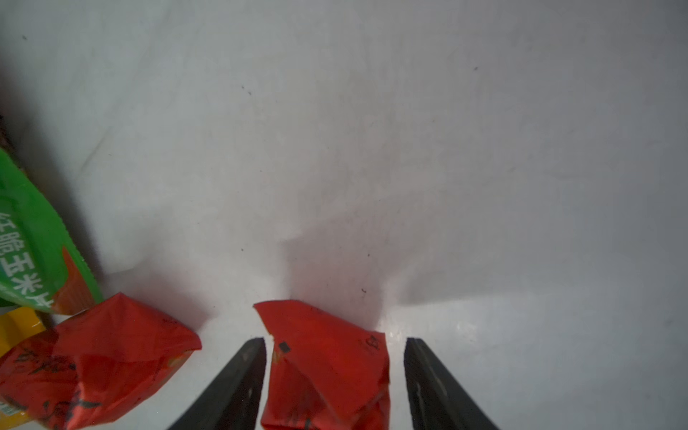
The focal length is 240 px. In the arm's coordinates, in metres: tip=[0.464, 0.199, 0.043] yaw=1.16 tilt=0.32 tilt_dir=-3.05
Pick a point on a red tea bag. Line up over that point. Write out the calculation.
Red tea bag: at (327, 368)
Spot straight below the gripper: (339, 352)
Error right in the picture ≈ -0.001 m
Error up in the picture ≈ 0.007 m (as if seen from straight overhead; perspective puts the point's pixel below the landing spot)
Picture right, in the arm's axes = (cos(yaw), sin(yaw)) = (cos(1.16), sin(1.16)) = (0.399, 0.917)
Picture up, in the arm's axes = (-sin(yaw), cos(yaw)) = (-0.917, 0.399)
Move = error right · picture right + error up · picture up = -0.001 · (0.399, 0.917) + 0.007 · (-0.917, 0.399) = (-0.007, 0.002) m
New position = tip + move = (0.464, 0.199) + (-0.007, 0.002) = (0.457, 0.201) m
Distance to move = √((-0.007)² + 0.002²) = 0.007 m
Lined up before the move (within 0.02 m)? 0.007 < 0.02, so yes
